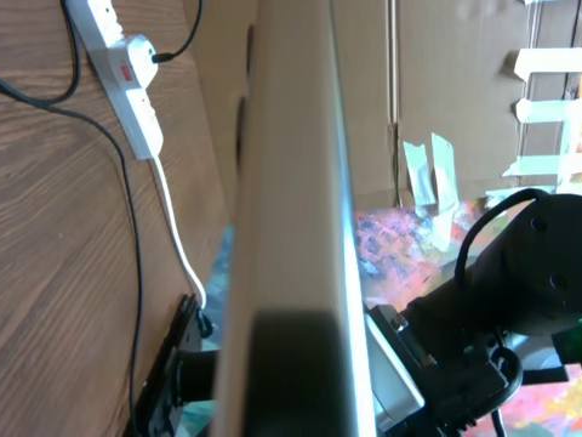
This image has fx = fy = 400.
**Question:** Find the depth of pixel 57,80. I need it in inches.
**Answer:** Approx. 15.1in.

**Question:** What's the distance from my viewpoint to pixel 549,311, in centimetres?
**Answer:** Approx. 17.1cm.

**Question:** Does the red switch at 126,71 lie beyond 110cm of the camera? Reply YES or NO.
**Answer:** NO.

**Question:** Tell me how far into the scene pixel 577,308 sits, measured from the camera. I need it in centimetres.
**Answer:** Approx. 16.2cm.

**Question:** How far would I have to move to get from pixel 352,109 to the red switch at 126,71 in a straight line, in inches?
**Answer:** Approx. 23.2in.

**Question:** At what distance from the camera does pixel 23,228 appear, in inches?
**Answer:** Approx. 12.6in.

